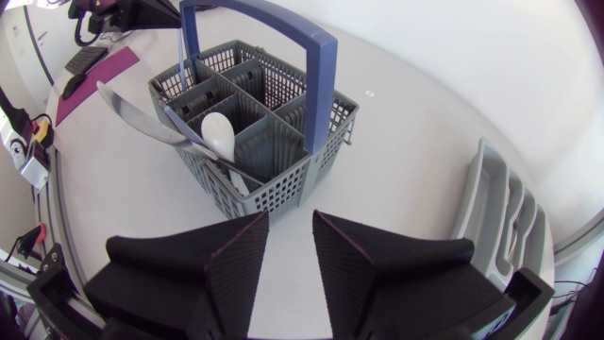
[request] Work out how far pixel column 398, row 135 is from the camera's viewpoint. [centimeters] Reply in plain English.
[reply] From the lens, pixel column 398, row 135 is about 35.7 cm away.
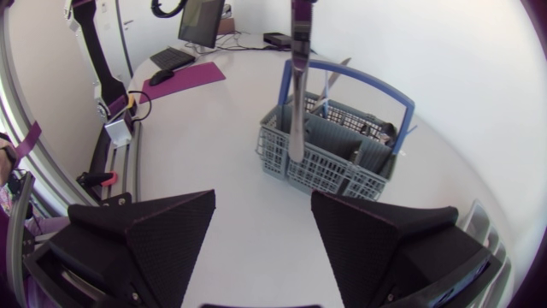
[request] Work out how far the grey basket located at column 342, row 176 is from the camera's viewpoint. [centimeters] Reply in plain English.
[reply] From the lens, the grey basket located at column 342, row 176 is about 26.1 cm away.
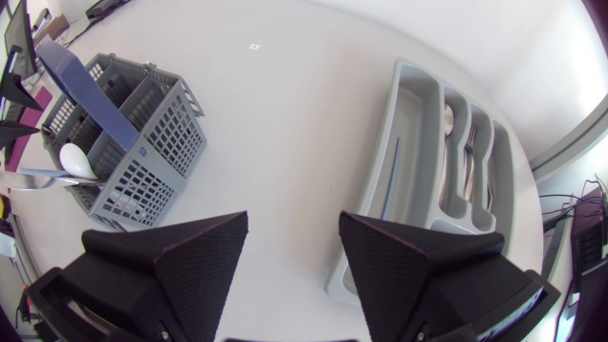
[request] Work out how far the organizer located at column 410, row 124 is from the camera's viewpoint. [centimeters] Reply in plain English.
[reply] From the lens, the organizer located at column 410, row 124 is about 31.7 cm away.
